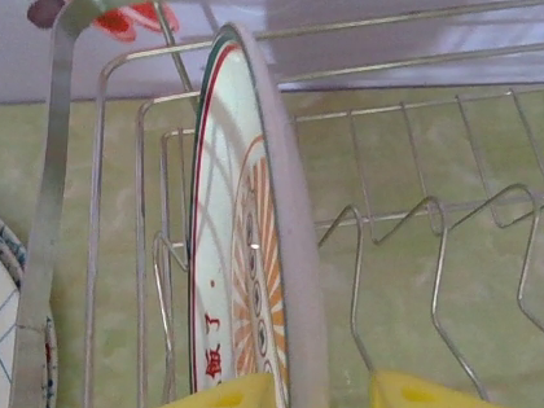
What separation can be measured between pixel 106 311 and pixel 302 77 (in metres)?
0.15

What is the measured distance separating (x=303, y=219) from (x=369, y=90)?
0.23m

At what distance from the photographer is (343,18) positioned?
0.25m

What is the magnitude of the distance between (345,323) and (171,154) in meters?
0.14

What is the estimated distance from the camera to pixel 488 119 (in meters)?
0.28

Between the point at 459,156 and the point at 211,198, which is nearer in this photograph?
the point at 211,198

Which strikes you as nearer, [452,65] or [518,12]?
[518,12]

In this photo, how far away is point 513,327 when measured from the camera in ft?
0.79

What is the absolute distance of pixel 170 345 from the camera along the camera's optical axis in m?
0.26

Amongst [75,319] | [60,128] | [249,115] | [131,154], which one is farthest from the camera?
[131,154]

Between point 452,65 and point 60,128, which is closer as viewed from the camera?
point 60,128

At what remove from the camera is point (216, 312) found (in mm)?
220

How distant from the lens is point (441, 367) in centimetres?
23.8

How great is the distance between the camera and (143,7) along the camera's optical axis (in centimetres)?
24.6

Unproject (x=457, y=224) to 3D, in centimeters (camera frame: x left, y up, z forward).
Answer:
(-9.8, -1.1, 26.0)

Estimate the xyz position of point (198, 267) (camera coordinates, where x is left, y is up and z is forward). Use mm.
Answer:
(33, -29, 236)

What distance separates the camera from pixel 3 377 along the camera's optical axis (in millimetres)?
241

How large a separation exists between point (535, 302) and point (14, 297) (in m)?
0.26

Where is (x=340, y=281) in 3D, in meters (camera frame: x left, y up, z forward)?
(-0.035, -0.040, 0.259)

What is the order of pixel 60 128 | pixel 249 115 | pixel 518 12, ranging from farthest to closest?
pixel 518 12
pixel 60 128
pixel 249 115

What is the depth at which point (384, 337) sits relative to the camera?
24.6 centimetres

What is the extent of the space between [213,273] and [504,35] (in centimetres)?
19.1

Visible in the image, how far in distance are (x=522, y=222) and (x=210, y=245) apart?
164 mm
